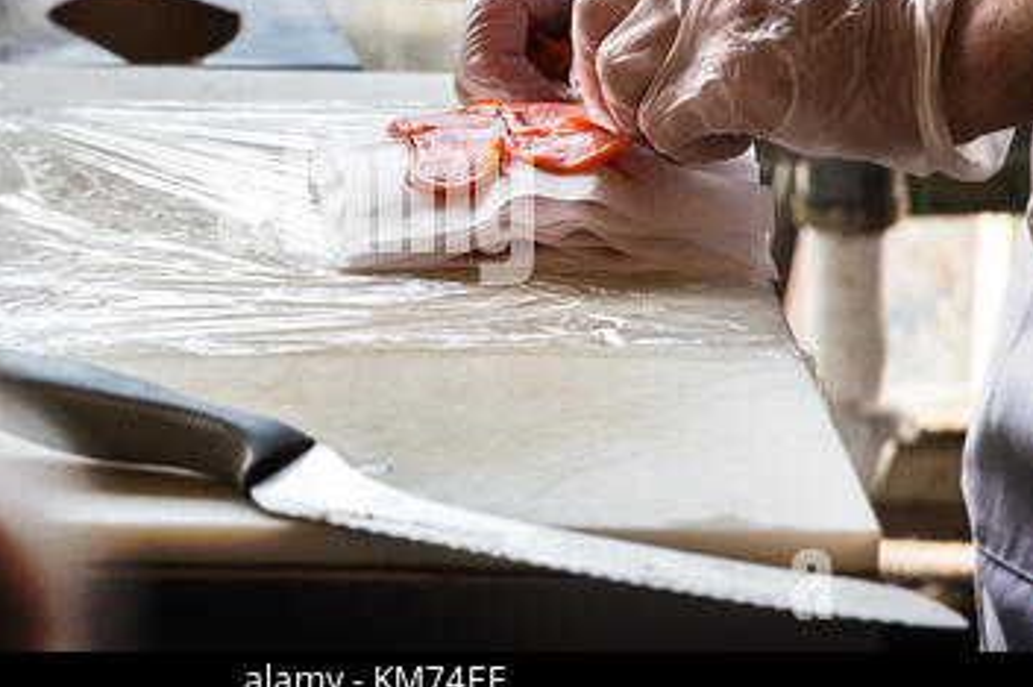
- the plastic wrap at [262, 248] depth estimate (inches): 48
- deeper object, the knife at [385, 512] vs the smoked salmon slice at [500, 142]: smoked salmon slice
